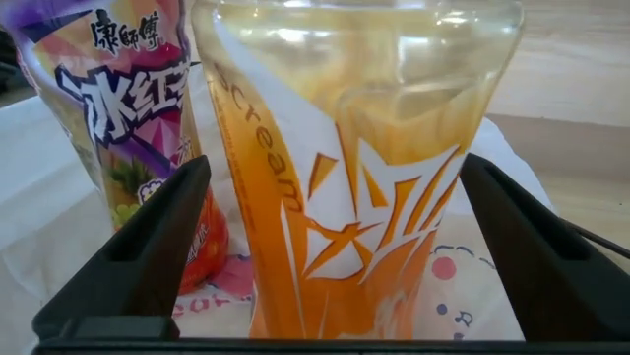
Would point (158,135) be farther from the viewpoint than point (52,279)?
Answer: No.
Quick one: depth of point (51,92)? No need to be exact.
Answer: 4 in.
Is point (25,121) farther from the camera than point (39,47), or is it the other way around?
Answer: Point (25,121).
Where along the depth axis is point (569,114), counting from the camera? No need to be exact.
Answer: 15 in.
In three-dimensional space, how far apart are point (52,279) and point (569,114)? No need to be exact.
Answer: 20 in.
